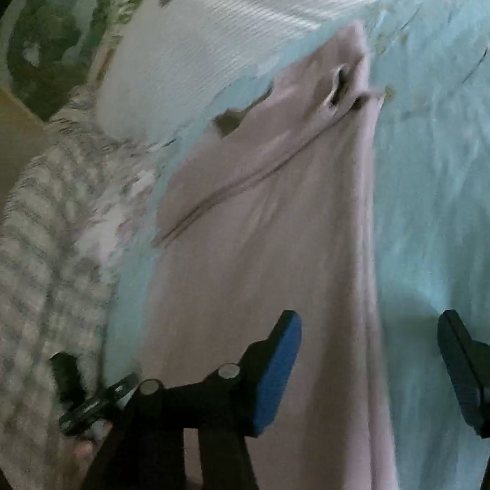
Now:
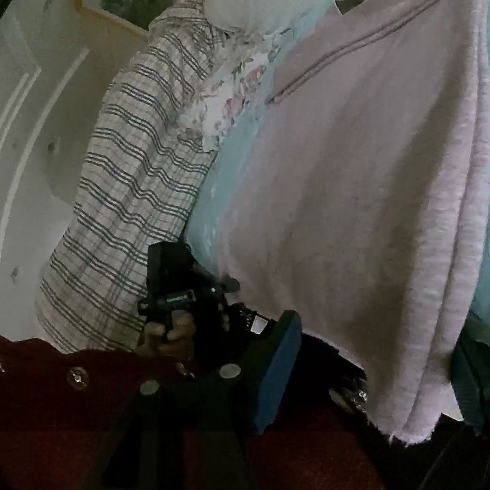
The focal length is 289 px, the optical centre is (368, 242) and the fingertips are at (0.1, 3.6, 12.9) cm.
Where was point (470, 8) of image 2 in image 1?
[352, 159]
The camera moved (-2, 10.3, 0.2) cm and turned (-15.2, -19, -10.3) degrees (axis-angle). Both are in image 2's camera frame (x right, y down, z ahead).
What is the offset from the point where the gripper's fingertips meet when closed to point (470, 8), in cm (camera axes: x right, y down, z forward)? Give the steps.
Same point in image 1: (352, 159)
Lens distortion: too large to triangulate
Depth ≈ 16.9 cm
Right of the camera ≈ 8.5 cm
Down from the camera ≈ -19.5 cm
From the fingertips = (right, down, depth) − fingertips = (8.5, -19.5, 16.9) − (0.1, 3.6, 12.9) = (8.4, -23.1, 4.0) cm
If I closed now, would that point be between the fingertips? no
